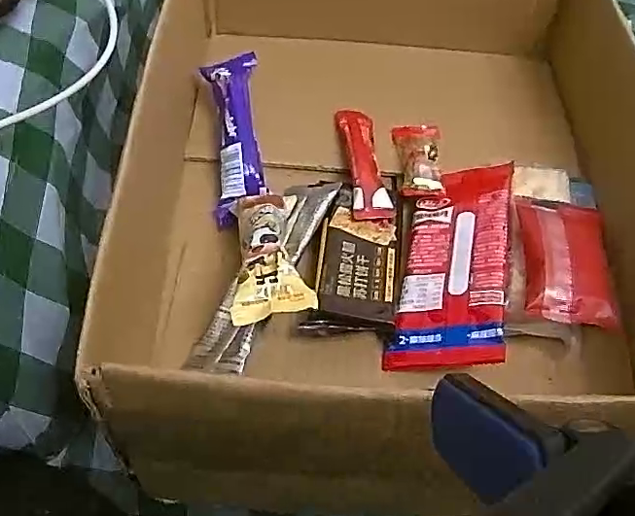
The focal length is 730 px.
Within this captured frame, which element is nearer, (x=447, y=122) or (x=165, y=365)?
(x=165, y=365)

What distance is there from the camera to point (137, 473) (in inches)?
12.50

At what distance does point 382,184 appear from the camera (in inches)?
16.46

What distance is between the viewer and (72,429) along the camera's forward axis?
13.75 inches

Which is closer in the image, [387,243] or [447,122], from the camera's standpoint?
[387,243]

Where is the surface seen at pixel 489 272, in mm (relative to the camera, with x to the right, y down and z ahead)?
(89, 8, 367)

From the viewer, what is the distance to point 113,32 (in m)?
0.337

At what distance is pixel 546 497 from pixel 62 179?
32.5 cm

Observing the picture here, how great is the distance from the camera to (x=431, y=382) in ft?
1.174

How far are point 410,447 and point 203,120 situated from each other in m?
0.263

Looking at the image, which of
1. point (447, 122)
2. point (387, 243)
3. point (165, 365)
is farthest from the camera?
point (447, 122)

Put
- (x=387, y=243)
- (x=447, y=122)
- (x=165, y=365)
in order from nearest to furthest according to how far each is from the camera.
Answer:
1. (x=165, y=365)
2. (x=387, y=243)
3. (x=447, y=122)

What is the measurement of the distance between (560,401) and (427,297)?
13.2 centimetres

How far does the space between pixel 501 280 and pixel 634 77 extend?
0.475ft

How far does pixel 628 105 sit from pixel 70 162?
1.042 feet

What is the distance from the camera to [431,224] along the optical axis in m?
0.404

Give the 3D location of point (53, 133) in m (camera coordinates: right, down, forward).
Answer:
(-0.134, -0.063, 0.348)

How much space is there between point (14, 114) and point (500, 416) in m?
0.287

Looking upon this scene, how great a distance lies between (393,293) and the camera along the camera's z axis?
373 millimetres

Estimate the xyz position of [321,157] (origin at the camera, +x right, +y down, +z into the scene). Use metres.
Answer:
(0.003, -0.062, 0.447)

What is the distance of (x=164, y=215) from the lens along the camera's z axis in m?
0.386

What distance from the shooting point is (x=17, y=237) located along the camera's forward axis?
313mm

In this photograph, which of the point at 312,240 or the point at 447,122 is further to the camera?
the point at 447,122
